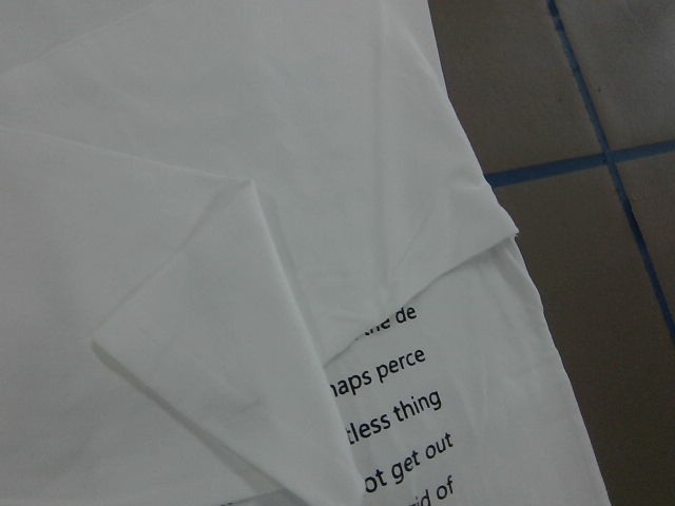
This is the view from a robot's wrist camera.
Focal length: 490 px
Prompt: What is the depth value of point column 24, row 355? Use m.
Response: approx. 0.20 m

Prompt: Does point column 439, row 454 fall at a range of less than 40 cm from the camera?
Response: yes

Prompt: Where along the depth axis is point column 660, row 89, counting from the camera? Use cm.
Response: approx. 36 cm

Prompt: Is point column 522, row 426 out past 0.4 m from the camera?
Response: no

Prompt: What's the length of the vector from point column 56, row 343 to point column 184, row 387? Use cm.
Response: approx. 6 cm

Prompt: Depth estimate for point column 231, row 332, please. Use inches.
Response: approx. 9 in

